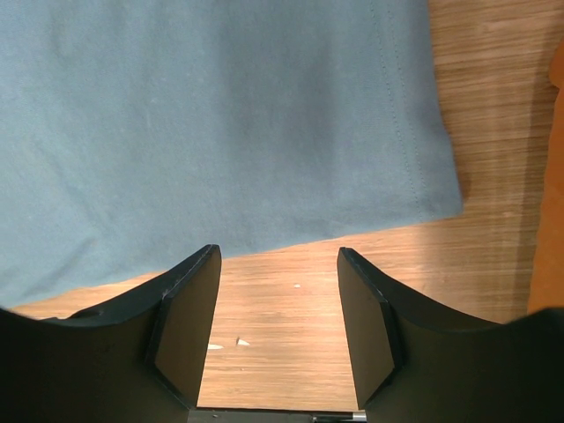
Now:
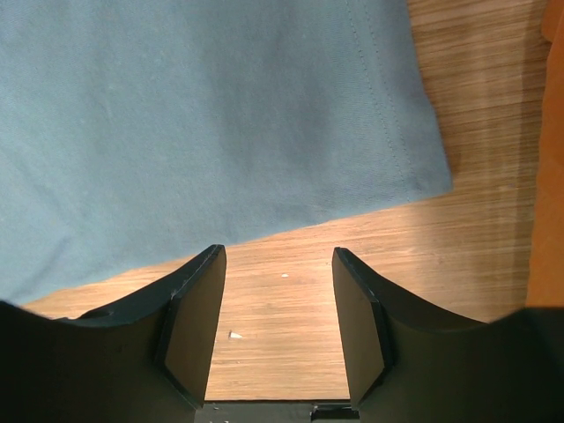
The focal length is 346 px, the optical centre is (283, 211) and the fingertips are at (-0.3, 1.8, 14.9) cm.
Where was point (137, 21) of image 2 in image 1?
[186, 44]
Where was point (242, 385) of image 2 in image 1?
[244, 393]
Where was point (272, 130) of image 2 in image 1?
[300, 149]
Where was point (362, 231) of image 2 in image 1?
[374, 247]
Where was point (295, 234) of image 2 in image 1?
[311, 247]
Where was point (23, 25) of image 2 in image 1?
[80, 41]
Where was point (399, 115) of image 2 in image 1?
[418, 142]
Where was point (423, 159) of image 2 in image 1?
[437, 183]
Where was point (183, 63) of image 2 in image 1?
[224, 84]
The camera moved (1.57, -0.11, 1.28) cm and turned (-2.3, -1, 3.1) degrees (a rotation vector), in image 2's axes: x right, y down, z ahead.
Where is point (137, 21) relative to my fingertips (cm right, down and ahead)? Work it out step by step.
Match in image 1: (186, 44)
Lens distortion: small
Corrected for the turn = (186, 44) rotated by (2.3, 1, -3.1) degrees = (181, 33)
Shift in x = 181 - 137 = 44 px
Pixels from centre = 181 - 283 = -102 px
Depth = (focal length * move right - pixels from centre * move ahead) / shift = (346 * 1.57 - (-102) * 1.28) / 44 = (543.22 - (-130.56)) / 44 = 673.78 / 44 = 15.3 cm
Right of the camera = (x - centre x) * depth / focal length = (137 - 283) * 15.3 / 346 = -6.5 cm
Down from the camera = (y - centre y) * depth / focal length = (21 - 211) * 15.3 / 346 = -8.4 cm
Offset = (right, down, depth) - fingertips = (-6.5, -8.4, 15.3) - (-0.3, 1.8, 14.9) = (-6.2, -10.2, 0.4) cm
Between the fingers? no
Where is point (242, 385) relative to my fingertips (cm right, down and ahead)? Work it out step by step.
Match in image 1: (244, 393)
Lens distortion: small
Corrected for the turn = (244, 393) rotated by (2.3, 1, -3.1) degrees = (260, 377)
Shift in x = 260 - 242 = 18 px
Pixels from centre = 260 - 283 = -23 px
Depth = (focal length * move right - pixels from centre * move ahead) / shift = (346 * 1.57 - (-23) * 1.28) / 18 = (543.22 - (-29.44)) / 18 = 572.66 / 18 = 31.8 cm
Right of the camera ≈ -3.8 cm
Down from the camera ≈ 16.2 cm
Offset = (right, down, depth) - fingertips = (-3.8, 16.2, 31.8) - (-0.3, 1.8, 14.9) = (-3.5, 14.4, 16.9) cm
Between the fingers? no
